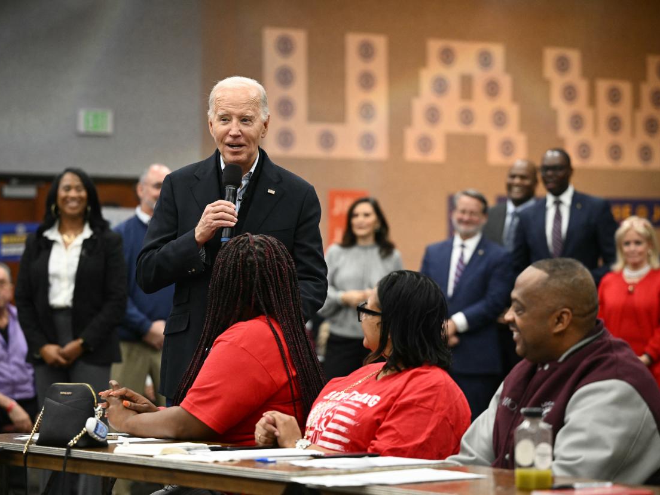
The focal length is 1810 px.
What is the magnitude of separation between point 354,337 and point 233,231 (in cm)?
489

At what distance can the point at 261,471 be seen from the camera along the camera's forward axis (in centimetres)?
336

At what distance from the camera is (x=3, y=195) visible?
13.6m

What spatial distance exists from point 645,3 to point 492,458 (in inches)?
532

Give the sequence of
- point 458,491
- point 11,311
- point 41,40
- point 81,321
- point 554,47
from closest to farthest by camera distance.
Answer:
point 458,491, point 81,321, point 11,311, point 41,40, point 554,47

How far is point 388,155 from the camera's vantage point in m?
15.4

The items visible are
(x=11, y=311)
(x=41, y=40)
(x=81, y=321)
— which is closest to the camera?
(x=81, y=321)

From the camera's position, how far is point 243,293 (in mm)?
4595

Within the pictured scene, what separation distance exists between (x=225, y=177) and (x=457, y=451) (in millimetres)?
1335

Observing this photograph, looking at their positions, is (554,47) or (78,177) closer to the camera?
(78,177)

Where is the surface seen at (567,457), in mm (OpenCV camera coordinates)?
(459, 406, 3502)

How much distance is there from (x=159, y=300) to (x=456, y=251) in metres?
1.76

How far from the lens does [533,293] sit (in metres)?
3.81

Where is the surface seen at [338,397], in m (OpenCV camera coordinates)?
(0.02, 0.37, 4.45)

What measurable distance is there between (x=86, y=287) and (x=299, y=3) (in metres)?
7.14

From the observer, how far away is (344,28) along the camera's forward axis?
1521 cm

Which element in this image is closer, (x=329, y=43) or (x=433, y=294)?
(x=433, y=294)

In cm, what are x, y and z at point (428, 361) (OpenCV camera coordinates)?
(24, 28, 438)

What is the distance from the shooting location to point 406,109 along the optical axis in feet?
50.9

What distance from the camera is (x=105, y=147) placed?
13969 mm

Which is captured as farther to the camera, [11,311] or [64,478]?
[11,311]

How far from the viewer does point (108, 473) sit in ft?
12.7

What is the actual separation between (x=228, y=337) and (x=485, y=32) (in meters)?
11.9
